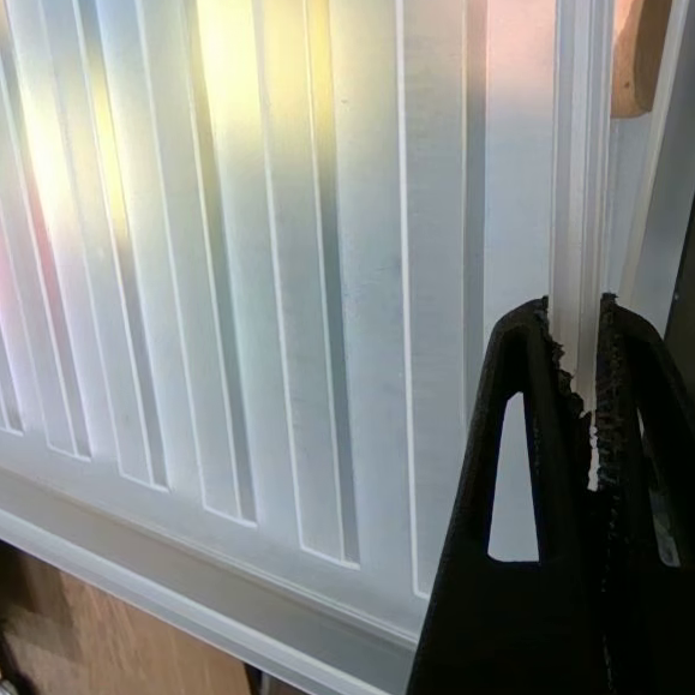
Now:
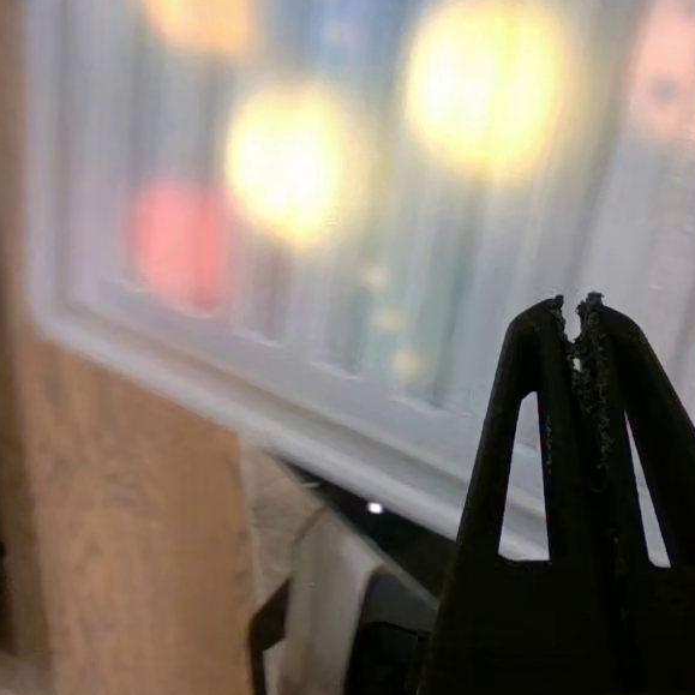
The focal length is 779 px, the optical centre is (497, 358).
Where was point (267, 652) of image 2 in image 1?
hidden
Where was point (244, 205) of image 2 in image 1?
[47, 210]
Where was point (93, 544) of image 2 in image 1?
hidden
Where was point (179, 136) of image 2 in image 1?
out of view
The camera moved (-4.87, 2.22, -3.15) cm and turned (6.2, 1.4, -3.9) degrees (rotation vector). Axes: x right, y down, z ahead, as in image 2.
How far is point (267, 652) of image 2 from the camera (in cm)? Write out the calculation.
In image 1: hidden, so can't triangulate
Estimated depth ~ 69.4 cm
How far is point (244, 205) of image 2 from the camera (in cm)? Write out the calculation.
In image 1: (47, 210)
Lens distortion: small
Corrected for the turn = (47, 210) rotated by (-6.2, -1.4, 3.9) degrees = (37, 264)
Disparity in x = 37 - 244 = -207 px
Pixels from centre = 37 - 497 = -460 px
Depth = (focal length * move right - pixels from centre * move ahead) / disparity = (779 * (-4.87) - (-460) * (-3.15)) / (-207) = (-3793.73 - 1449) / (-207) = -5242.73 / (-207) = 25.3 cm
